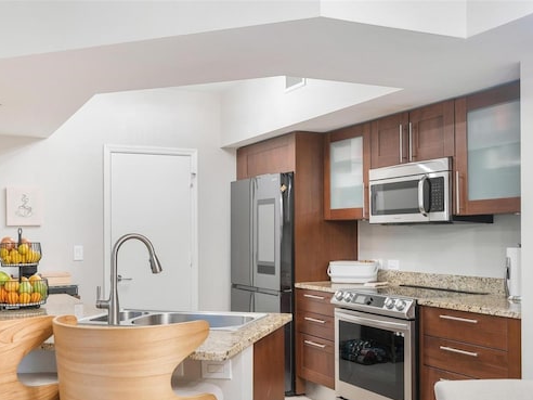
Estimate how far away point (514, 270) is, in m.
3.285
